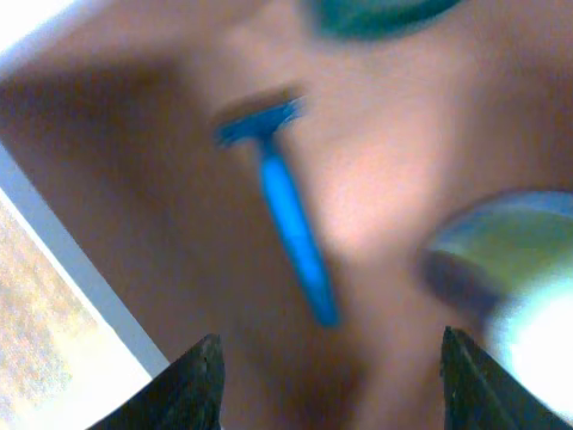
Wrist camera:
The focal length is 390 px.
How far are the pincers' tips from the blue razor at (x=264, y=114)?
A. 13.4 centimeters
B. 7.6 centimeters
A. 13.4 centimeters
